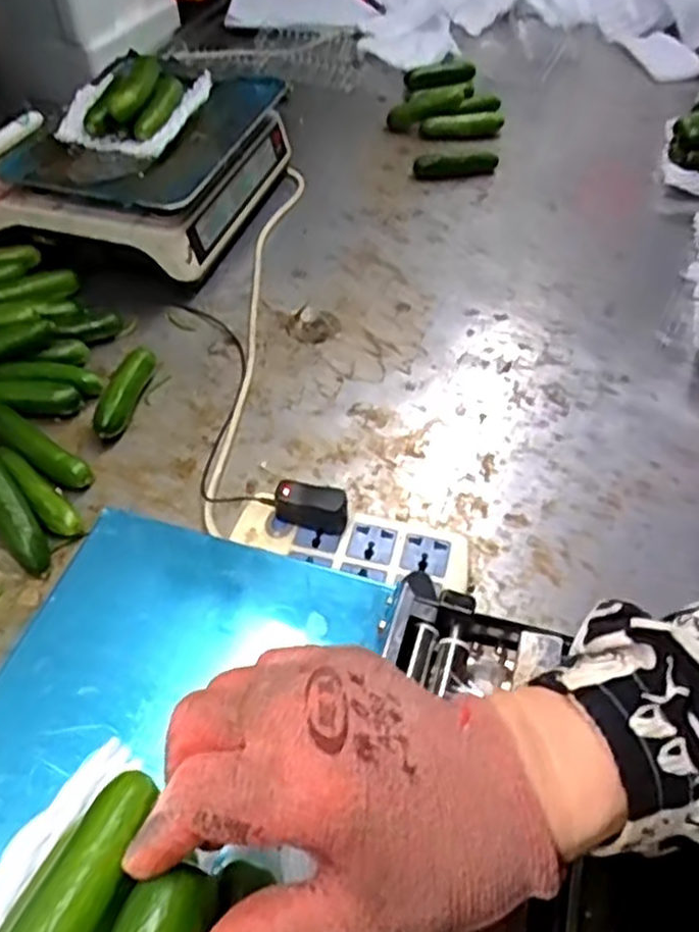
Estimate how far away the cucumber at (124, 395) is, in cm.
73.1
